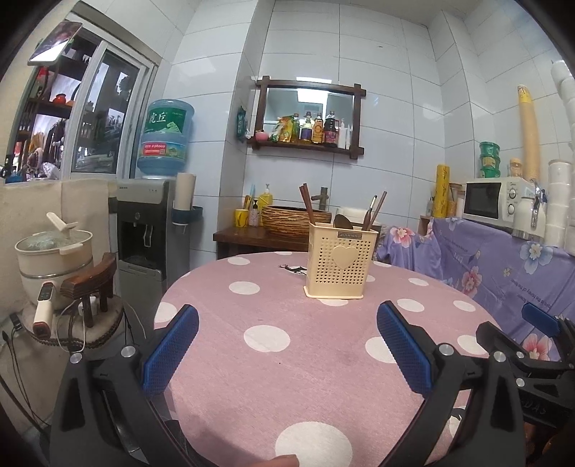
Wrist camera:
So which is further, the round pink polka-dot table at <288, 359> or the basket at <288, 219>? -> basket
In three-dimensional space, how far apart are the round pink polka-dot table at <288, 359> and the basket at <288, 219>, in centimetres? Digits only. -> 83.2
Guess how far point <412, 194> is from the lens. In centimetres, please. Digits only. -> 137.4
How much distance separates the camera from point <447, 183>, in centimetres? Digits only. -> 112.2
the depth at the cream perforated utensil holder at <340, 262>, in centimetres? Digits only. -> 44.6
How far does the camera sit from the dark spoon at <341, 222>, in centimetres? Digits only. -> 43.7
From the camera, how far is point <411, 102>, in centimetres? Digits only. -> 122.8
distance from the cream perforated utensil holder at <340, 262> to point <424, 194>, in centimetres? Digits only. -> 133.6
